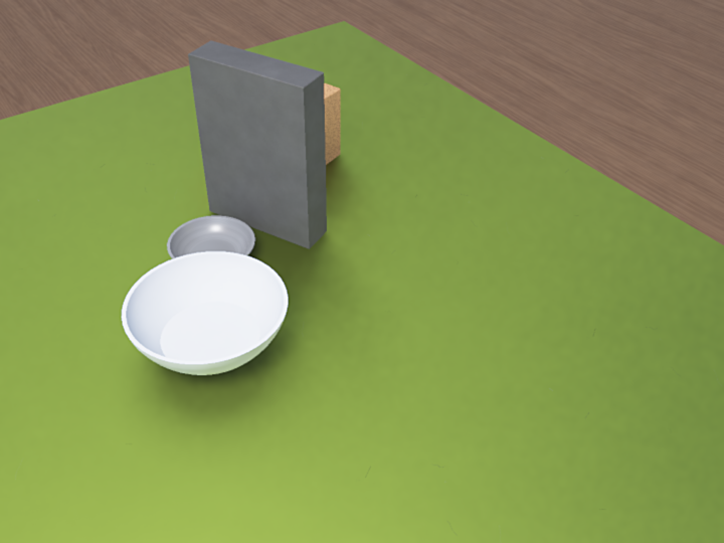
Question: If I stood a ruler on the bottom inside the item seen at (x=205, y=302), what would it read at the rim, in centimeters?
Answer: 4.5

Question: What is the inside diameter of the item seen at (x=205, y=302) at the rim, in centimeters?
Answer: 15.5

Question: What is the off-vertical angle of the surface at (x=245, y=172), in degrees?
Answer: 0

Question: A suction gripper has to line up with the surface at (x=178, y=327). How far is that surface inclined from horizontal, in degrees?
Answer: 0

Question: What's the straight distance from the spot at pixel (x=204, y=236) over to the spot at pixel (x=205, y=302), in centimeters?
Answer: 11.9

